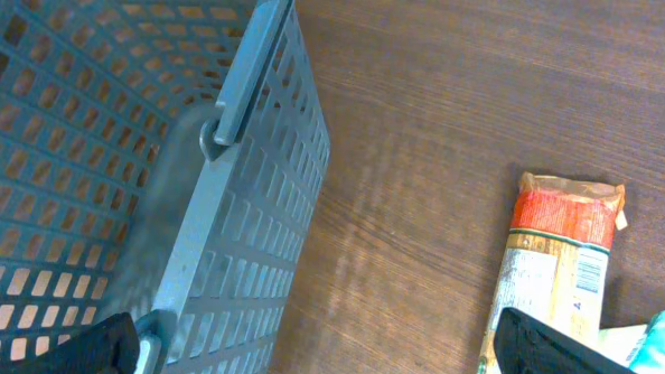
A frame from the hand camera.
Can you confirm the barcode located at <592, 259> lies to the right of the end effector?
Yes

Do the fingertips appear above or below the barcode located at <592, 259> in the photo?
Below

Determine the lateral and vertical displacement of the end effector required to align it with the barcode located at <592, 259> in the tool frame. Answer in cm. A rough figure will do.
25 to the right, 12 down

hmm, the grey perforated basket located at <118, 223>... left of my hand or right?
left

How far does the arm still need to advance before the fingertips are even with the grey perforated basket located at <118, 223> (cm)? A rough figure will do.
32

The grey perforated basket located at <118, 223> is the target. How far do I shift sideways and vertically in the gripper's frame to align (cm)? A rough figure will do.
25 to the left, 15 down

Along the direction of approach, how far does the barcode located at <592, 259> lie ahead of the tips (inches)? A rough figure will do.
8

